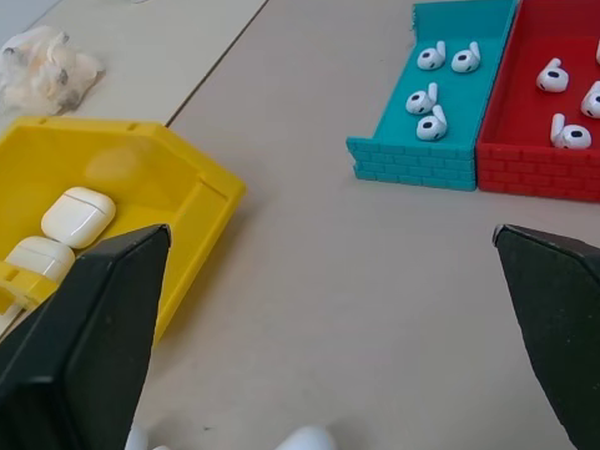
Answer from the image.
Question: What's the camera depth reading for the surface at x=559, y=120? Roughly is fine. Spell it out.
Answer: eleven inches

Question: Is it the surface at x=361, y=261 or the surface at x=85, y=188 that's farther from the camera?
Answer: the surface at x=85, y=188

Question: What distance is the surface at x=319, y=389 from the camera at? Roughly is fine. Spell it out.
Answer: nine inches

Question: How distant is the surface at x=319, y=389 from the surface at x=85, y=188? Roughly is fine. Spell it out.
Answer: nine inches

